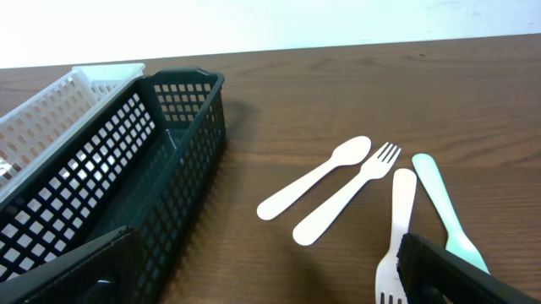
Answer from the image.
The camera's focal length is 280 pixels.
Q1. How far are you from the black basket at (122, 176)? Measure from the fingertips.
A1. Something like 29 centimetres.

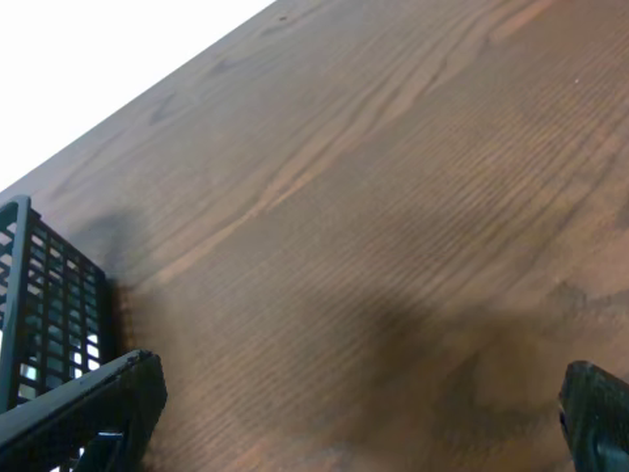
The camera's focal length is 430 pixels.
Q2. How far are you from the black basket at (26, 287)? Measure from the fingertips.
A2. Something like 24 centimetres.

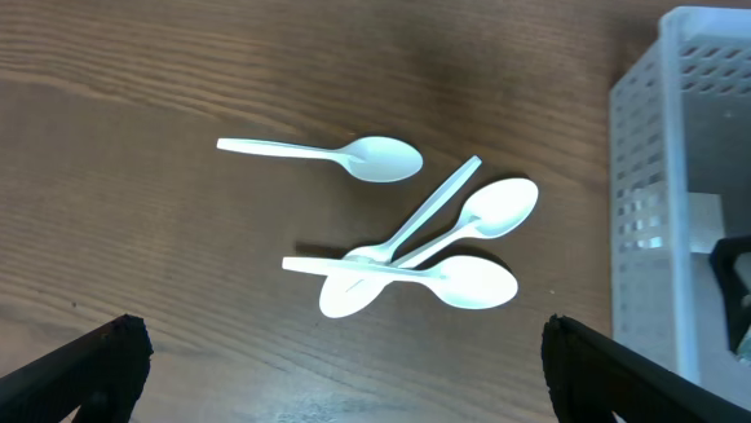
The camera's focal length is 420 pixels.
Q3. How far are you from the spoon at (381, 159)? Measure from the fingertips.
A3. Something like 24 centimetres.

